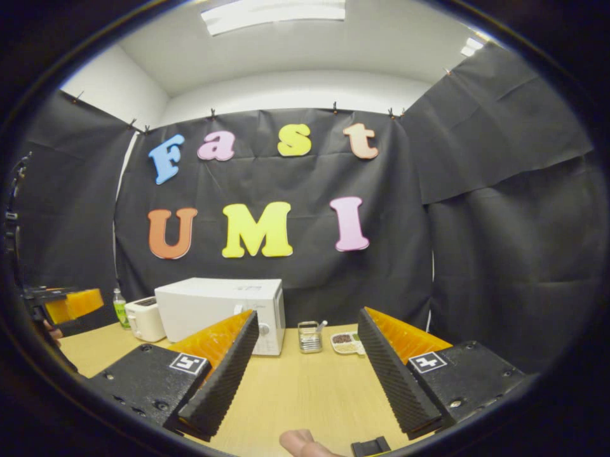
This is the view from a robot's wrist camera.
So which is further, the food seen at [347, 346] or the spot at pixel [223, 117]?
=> spot at pixel [223, 117]
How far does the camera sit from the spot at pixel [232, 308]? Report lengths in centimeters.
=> 50.4
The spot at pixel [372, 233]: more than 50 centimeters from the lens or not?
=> Yes.
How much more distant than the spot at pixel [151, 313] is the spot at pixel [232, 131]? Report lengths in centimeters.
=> 53.2
